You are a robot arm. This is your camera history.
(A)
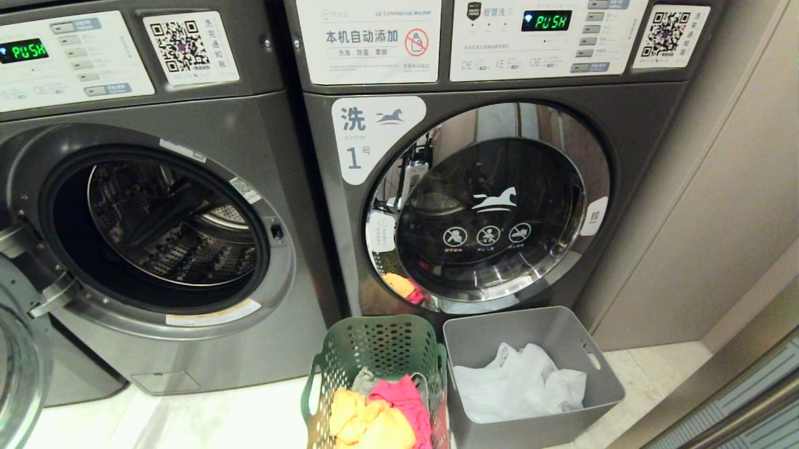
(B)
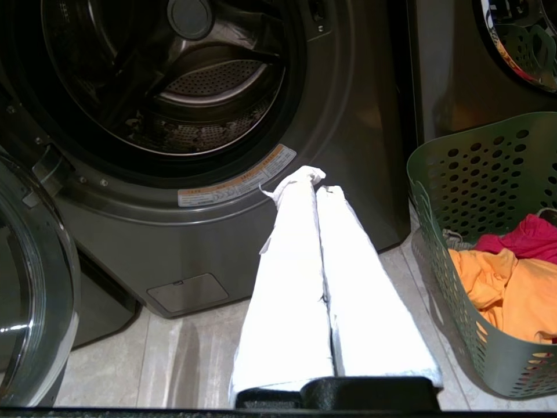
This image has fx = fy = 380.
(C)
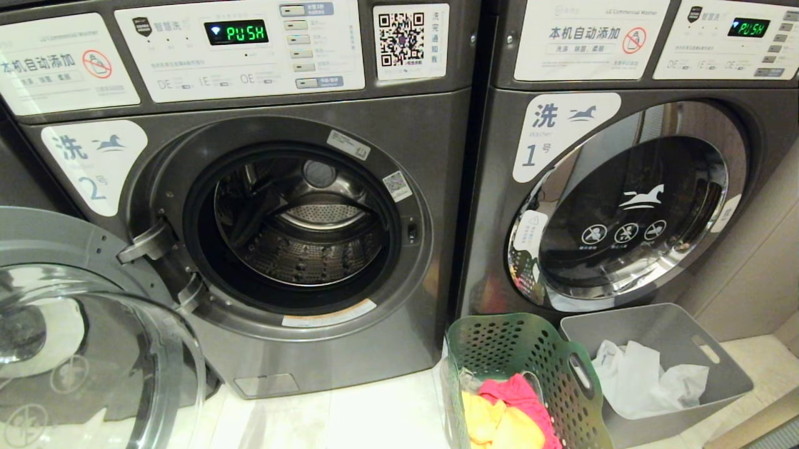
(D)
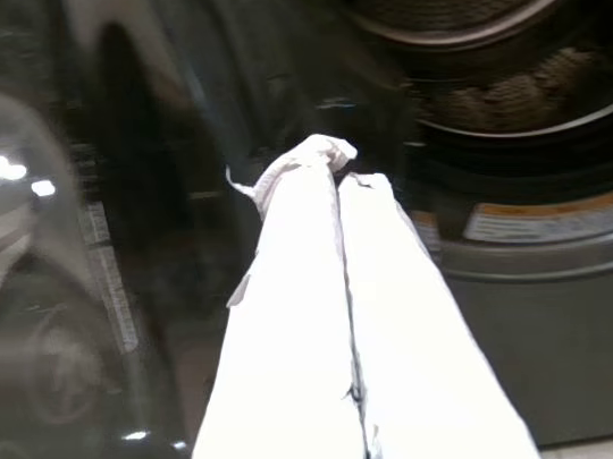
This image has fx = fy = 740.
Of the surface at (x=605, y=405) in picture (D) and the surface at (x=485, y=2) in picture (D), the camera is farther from the surface at (x=485, y=2) in picture (D).
